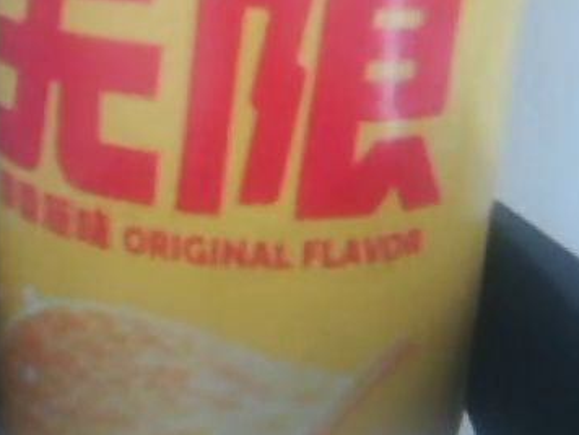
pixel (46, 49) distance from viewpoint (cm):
8.0
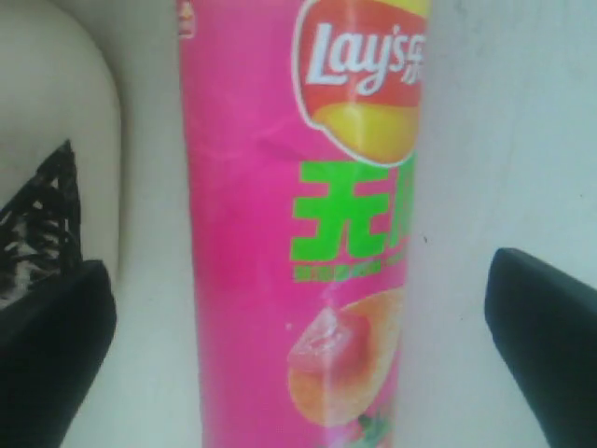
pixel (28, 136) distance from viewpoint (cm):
14.5
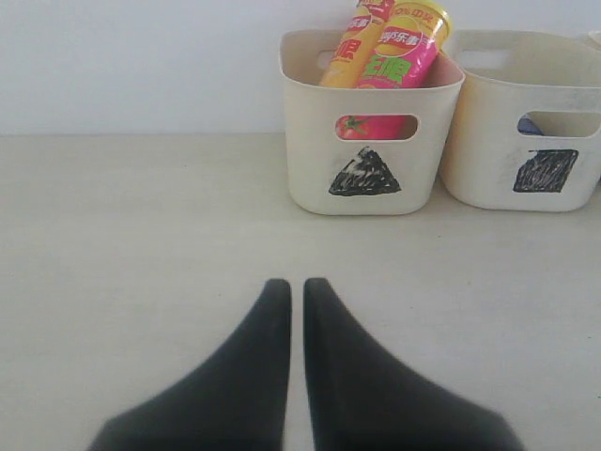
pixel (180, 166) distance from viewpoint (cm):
59.2
